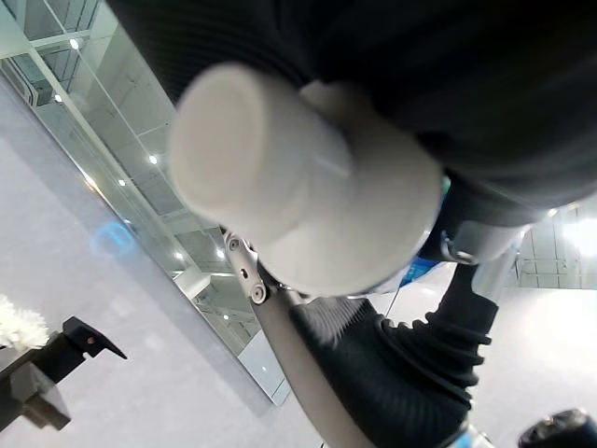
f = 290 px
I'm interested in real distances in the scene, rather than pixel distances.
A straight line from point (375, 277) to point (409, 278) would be 7 centimetres long.
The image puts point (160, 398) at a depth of 49 centimetres.
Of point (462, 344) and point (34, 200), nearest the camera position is point (462, 344).
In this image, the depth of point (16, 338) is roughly 31 centimetres.
